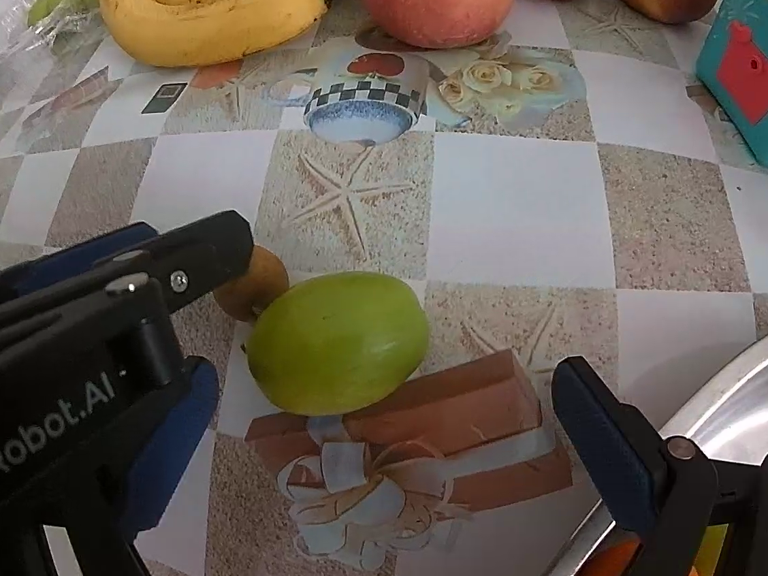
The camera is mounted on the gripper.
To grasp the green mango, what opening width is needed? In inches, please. 1.9 inches
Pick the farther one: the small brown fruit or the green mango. the small brown fruit
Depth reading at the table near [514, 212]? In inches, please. 5.6 inches
